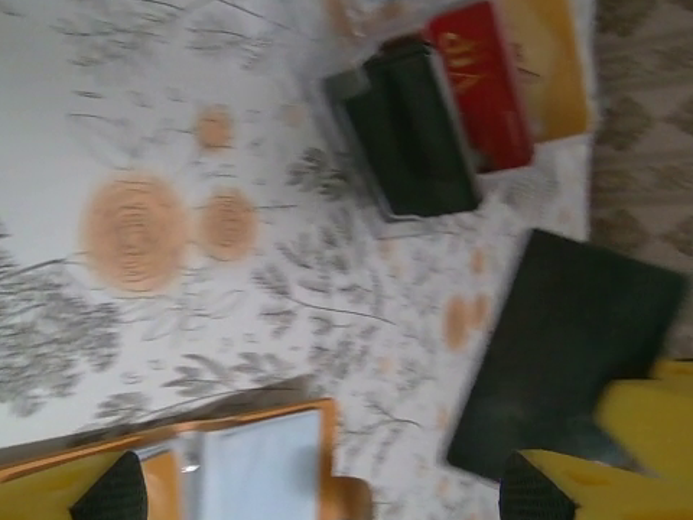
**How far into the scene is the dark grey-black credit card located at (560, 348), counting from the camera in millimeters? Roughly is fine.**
Looks like 183 millimeters.

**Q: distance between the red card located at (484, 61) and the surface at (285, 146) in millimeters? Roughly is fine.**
approx 96 millimeters

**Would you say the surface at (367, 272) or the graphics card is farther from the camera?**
I can't see the graphics card here.

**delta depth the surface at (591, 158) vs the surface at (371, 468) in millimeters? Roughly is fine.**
The surface at (591, 158) is 420 millimeters farther back.

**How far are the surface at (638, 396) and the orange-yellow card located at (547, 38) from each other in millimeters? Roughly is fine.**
About 168 millimeters.

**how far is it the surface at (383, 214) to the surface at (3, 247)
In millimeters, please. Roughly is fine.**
Estimated: 202 millimeters.

